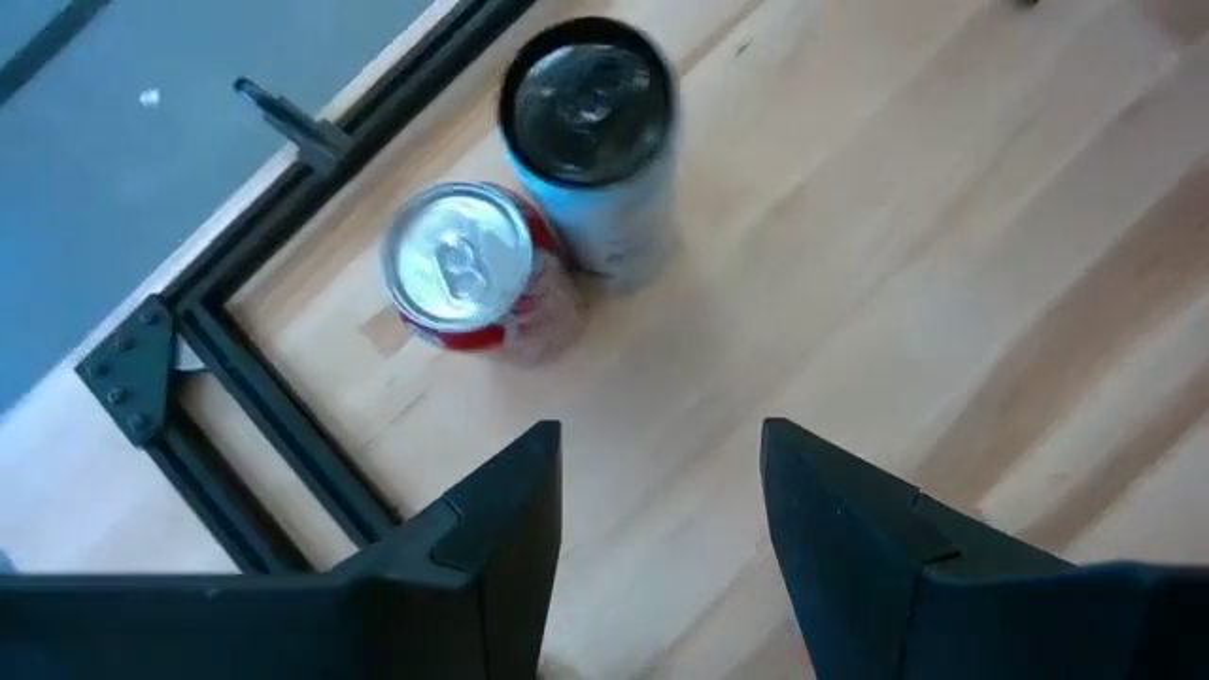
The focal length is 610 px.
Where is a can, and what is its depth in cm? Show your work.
Location: (590, 104)
Endpoints: (510, 154), (675, 154)
Size in pixels = 675 - 510 = 165 px
True size ≈ 4.9 cm
Distance from the camera = focal length * true size / size in pixels = 610 * 4.9 / 165 = 18.1 cm
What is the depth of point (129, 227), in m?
1.33
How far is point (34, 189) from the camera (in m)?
1.36
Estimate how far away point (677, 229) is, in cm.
33.1
